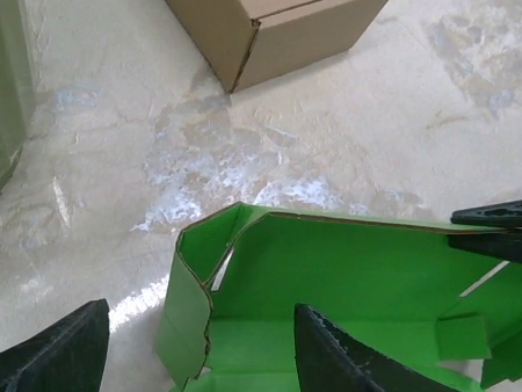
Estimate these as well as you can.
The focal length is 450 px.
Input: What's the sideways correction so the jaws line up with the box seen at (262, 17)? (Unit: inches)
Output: right by 1.0 in
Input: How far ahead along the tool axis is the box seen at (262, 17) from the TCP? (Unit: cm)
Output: roughly 13.1 cm
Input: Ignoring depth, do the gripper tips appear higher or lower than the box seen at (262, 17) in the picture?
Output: lower
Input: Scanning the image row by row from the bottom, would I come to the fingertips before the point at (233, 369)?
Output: no
